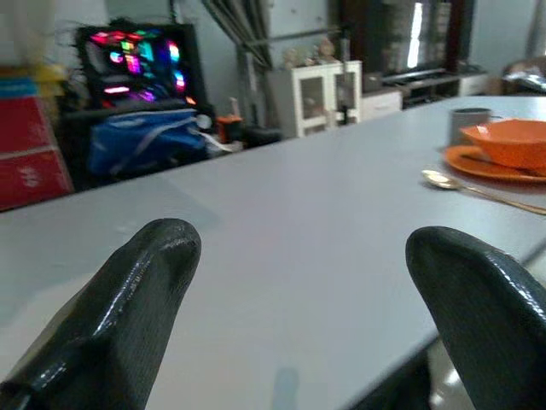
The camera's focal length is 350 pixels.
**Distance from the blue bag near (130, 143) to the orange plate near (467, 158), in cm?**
That's roughly 74.0 centimetres.

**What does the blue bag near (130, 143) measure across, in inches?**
Around 5.6 inches, I'd say.

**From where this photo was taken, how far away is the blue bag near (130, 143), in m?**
That's 0.857 metres.

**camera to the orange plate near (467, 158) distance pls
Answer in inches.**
Estimated at 23.8 inches.

